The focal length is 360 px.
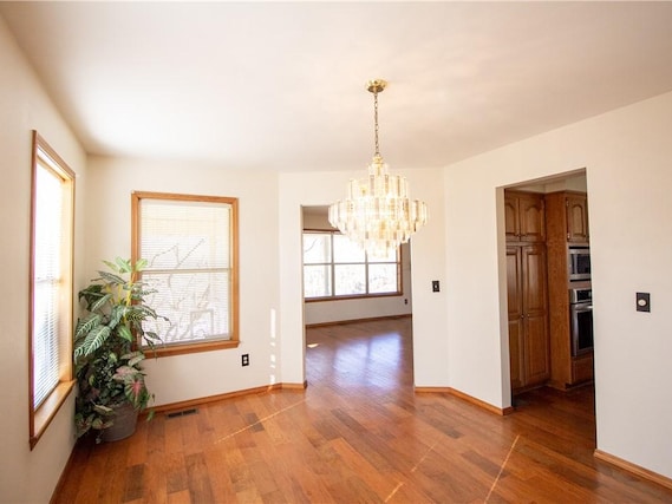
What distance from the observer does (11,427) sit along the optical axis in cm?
157

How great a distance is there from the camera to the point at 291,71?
6.02ft

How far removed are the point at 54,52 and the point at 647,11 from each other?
8.39 feet

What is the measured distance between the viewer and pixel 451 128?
2662 millimetres

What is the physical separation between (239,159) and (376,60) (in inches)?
79.0

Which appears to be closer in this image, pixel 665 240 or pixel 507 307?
pixel 665 240

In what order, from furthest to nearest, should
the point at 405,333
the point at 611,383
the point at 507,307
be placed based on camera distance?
the point at 405,333 > the point at 507,307 > the point at 611,383

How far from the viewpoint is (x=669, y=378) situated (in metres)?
2.16

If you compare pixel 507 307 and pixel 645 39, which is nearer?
pixel 645 39

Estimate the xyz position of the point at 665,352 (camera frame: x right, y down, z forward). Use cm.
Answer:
(202, 61, 217)

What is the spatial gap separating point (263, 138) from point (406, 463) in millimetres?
2613

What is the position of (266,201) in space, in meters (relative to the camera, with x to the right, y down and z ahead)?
(-0.76, -0.56, 3.94)

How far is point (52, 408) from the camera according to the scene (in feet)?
7.04

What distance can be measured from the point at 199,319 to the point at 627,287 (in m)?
3.59

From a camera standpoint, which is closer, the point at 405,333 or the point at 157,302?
the point at 157,302

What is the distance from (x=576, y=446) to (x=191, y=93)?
3.58 metres

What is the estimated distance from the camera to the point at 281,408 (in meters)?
3.43

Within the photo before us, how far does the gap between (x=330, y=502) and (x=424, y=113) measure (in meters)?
2.49

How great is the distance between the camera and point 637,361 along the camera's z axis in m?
2.31

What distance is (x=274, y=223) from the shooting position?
397cm

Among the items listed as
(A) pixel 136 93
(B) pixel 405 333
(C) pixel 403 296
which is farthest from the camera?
(C) pixel 403 296

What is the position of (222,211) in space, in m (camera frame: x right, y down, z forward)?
(-1.19, -0.42, 3.78)

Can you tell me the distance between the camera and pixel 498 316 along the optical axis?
3240 mm
